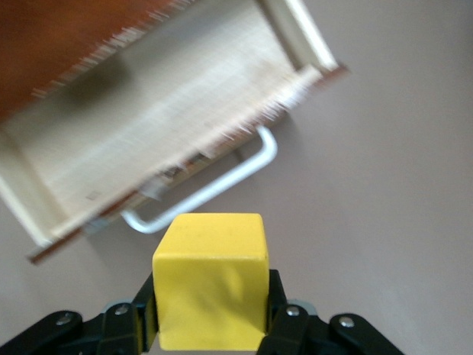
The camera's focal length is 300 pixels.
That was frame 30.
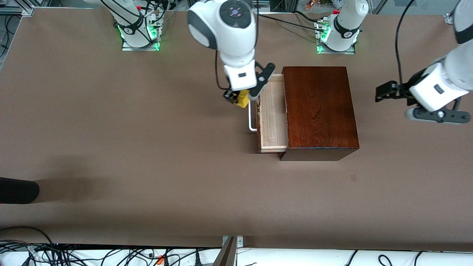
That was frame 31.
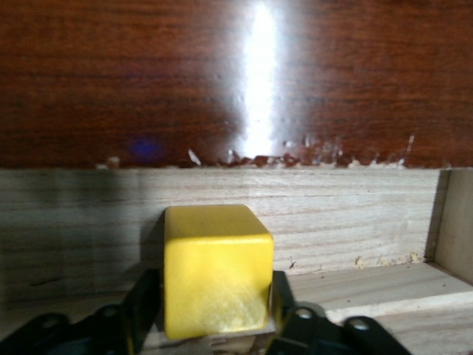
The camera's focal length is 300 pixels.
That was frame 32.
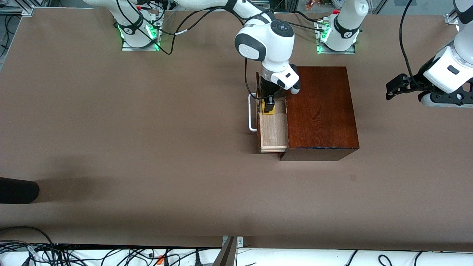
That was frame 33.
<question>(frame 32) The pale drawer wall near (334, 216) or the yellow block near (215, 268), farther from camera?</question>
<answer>pale drawer wall</answer>
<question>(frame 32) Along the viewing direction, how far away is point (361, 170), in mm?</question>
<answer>197</answer>
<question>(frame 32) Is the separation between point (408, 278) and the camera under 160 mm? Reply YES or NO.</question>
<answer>NO</answer>
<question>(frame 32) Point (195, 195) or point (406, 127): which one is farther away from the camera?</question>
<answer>point (195, 195)</answer>
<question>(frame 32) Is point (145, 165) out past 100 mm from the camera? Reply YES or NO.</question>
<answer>NO</answer>
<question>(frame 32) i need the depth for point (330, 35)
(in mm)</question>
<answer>84</answer>
